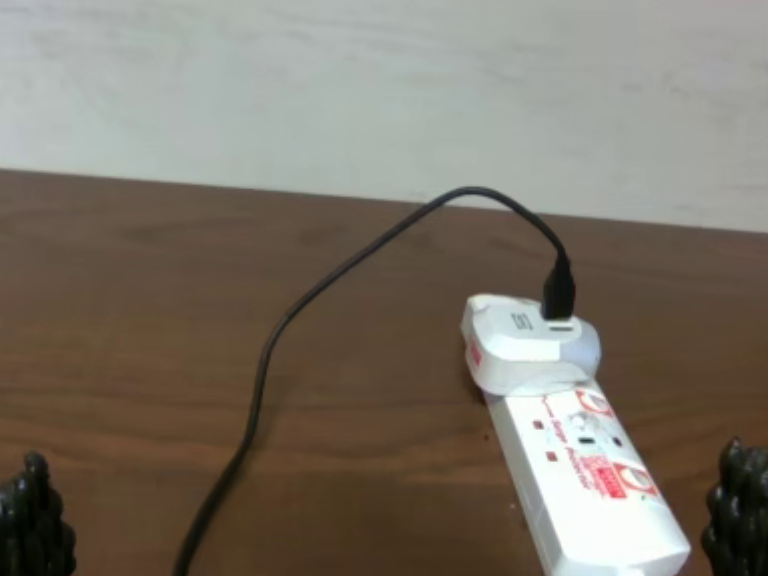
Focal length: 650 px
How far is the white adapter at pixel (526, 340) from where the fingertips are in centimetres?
Around 26 cm

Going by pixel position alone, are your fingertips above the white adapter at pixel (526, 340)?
No

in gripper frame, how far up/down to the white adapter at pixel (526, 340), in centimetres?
Down: 9 cm

